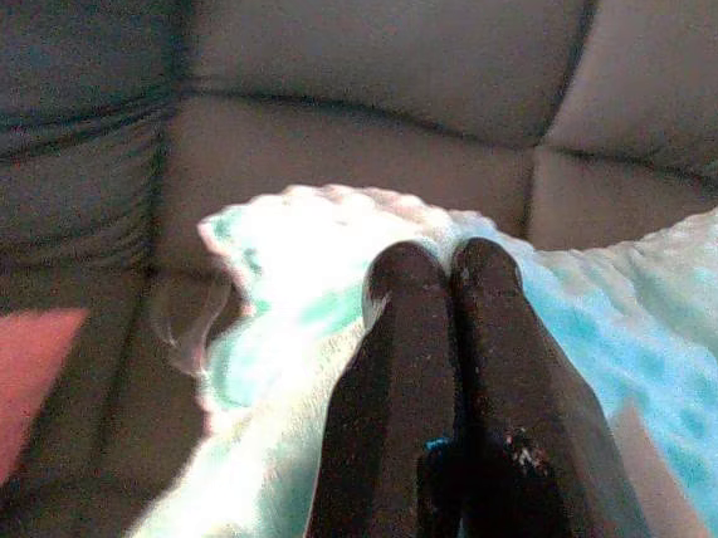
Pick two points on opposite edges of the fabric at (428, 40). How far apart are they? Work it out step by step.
True span ≈ 53.1 cm
Edge pixels: (189, 40), (580, 40)
Apparent span = 580 − 189 = 391 px
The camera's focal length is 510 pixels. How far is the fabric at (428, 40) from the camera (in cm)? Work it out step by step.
Depth = focal length × true span / apparent span = 510 × 53.1 / 391 = 69.3 cm
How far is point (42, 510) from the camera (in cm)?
40.5
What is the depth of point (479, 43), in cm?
67.2
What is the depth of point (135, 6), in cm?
56.4
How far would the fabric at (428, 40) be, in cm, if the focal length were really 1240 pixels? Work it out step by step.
Depth = focal length × true span / apparent span = 1240 × 53.1 / 391 = 168.4 cm
